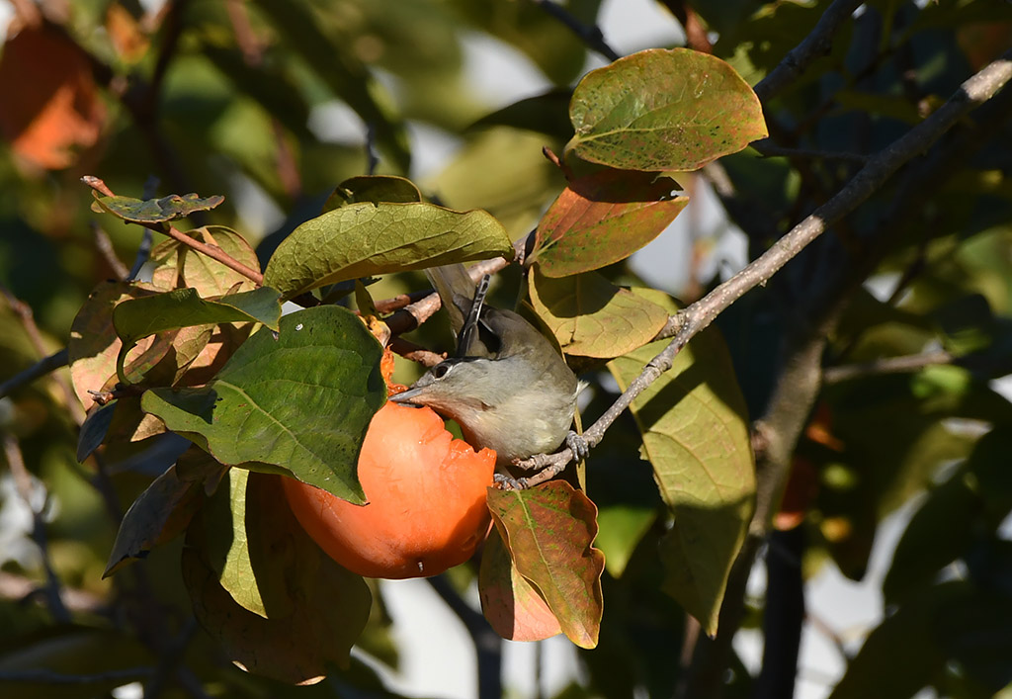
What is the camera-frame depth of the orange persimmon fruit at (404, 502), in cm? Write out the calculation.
Edges: (282, 482), (493, 482)
Actual size across the view ≈ 7.4 cm
Size in the image = 493 - 282 = 211 px
Focal length ≈ 13000 px
Depth = focal length * actual size / size in the image = 13000 * 7.4 / 211 = 455.9 cm
